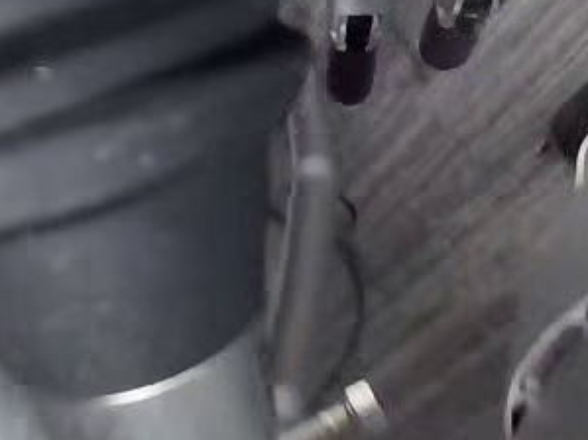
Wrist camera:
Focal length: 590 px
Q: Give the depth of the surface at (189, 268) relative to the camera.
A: Roughly 2.7 inches
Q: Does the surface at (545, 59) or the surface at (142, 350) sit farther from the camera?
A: The surface at (545, 59)
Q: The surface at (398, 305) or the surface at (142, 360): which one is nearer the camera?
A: The surface at (142, 360)
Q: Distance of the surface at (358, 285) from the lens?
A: Roughly 28.0 inches
